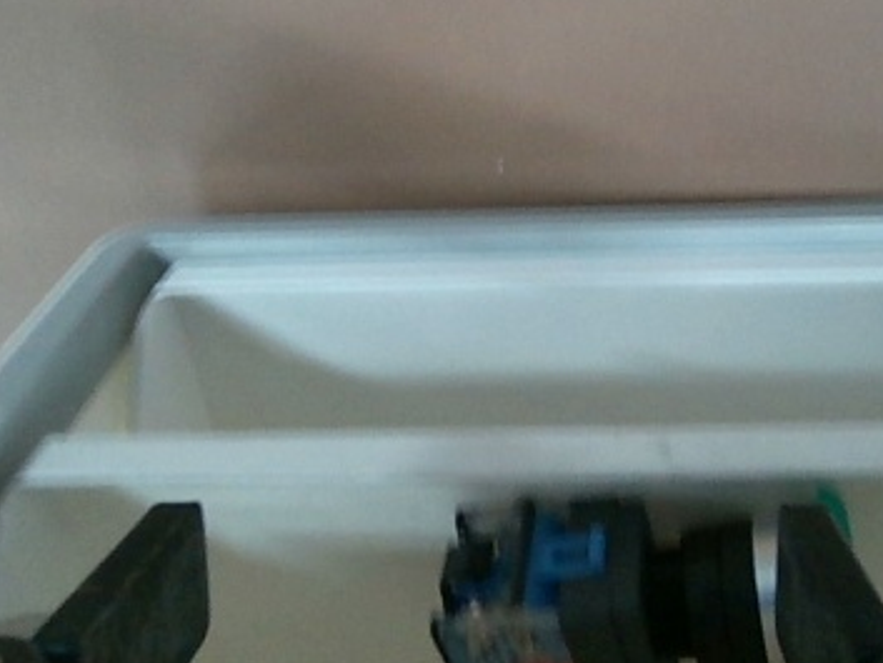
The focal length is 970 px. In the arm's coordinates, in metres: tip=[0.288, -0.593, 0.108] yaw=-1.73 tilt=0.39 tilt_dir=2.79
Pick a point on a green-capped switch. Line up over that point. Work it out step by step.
Green-capped switch: pixel (609, 604)
Where the gripper would land: (492, 559)
Offset right in the picture ~ 0.020 m
Offset up in the picture ~ -0.013 m
Picture right, in the arm's axes = (cos(yaw), sin(yaw)) = (cos(-1.73), sin(-1.73)) = (-0.159, -0.987)
Picture up, in the arm's axes = (-sin(yaw), cos(yaw)) = (0.987, -0.159)
Move = offset right * picture right + offset up * picture up = 0.020 * (-0.159, -0.987) + (-0.013) * (0.987, -0.159) = (-0.016, -0.018) m
Target = tip + move = (0.288, -0.593) + (-0.016, -0.018) = (0.272, -0.611) m
Length of the move = sqrt((-0.016)**2 + (-0.018)**2) = 0.024 m
Lined up before moving (within 0.02 m)? 0.024 >= 0.02, so no
